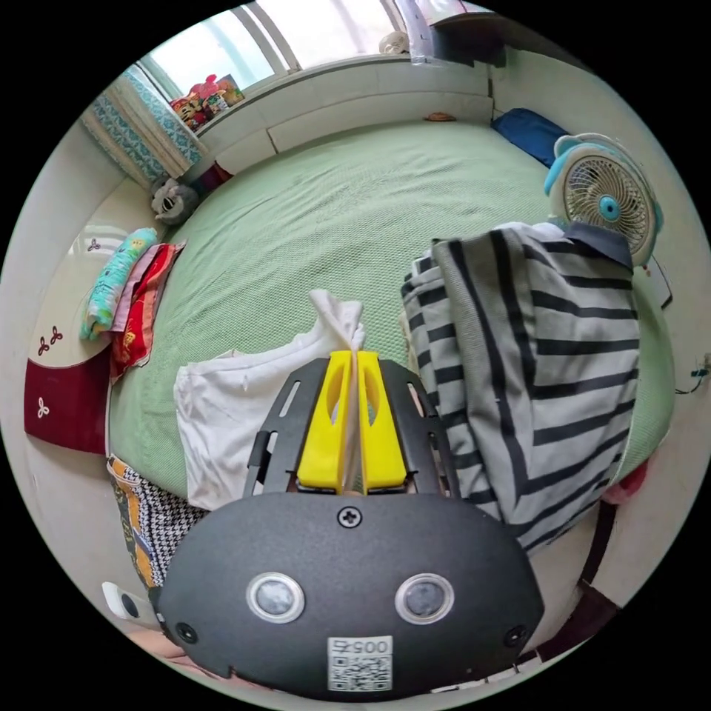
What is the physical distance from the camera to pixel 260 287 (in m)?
0.446

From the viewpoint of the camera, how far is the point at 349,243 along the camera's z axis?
1.347 feet

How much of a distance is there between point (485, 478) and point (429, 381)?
93 millimetres

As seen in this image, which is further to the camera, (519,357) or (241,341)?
(241,341)

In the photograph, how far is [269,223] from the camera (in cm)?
53.9

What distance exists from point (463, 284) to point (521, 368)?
0.079m

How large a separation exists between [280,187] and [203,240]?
408mm

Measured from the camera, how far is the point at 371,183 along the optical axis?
1.593 feet

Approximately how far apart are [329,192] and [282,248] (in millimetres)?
260

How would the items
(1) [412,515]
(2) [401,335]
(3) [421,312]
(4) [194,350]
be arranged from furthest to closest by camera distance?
(4) [194,350], (2) [401,335], (3) [421,312], (1) [412,515]

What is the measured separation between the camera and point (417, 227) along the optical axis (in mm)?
380

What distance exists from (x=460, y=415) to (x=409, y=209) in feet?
1.544

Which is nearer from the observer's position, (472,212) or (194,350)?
(472,212)

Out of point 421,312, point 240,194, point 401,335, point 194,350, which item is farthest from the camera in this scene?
point 240,194

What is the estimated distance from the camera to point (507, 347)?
0.430 feet

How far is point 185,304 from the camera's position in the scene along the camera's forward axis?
0.544m

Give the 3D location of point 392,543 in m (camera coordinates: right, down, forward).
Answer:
(0.009, 0.045, 0.039)

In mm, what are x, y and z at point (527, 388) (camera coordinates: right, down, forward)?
(133, 23, 129)

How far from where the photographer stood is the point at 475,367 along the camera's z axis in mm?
136

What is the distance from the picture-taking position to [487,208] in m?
0.356

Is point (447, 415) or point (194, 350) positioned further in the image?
point (194, 350)

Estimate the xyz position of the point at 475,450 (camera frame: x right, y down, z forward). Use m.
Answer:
(0.090, 0.070, 0.135)

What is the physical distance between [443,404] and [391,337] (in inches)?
7.46
